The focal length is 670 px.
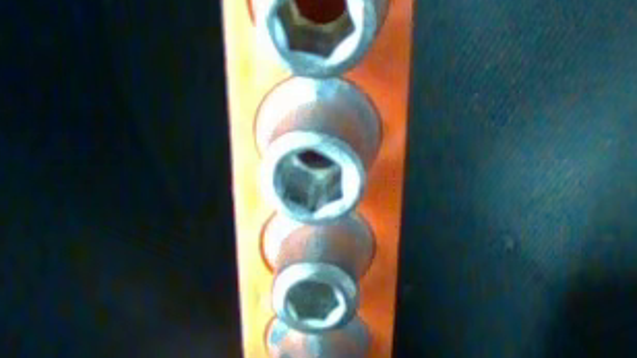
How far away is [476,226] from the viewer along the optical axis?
0.413 ft

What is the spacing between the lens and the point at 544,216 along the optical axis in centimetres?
12.3

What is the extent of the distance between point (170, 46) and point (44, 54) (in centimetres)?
2.4

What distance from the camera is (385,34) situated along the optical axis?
0.221ft

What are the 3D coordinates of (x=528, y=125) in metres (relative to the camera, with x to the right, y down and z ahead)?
(0.037, -0.009, 0.118)

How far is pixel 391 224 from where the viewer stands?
7.5 cm

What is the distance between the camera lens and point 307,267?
2.76 inches

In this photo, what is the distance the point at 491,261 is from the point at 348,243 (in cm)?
6.3

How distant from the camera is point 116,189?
13.3cm

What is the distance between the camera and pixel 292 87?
0.224 ft

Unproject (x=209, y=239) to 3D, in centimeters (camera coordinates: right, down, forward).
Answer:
(-2.2, 1.2, 13.4)

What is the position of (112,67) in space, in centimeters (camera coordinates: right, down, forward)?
(-3.9, -2.1, 12.6)

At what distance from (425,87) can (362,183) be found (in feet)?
0.181

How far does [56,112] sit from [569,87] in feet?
0.305

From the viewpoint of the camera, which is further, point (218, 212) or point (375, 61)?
point (218, 212)

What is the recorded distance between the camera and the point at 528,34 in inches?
4.44

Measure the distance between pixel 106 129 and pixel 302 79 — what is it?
73mm

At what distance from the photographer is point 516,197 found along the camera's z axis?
4.83 inches

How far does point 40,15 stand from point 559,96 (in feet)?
0.307

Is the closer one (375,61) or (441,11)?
(375,61)
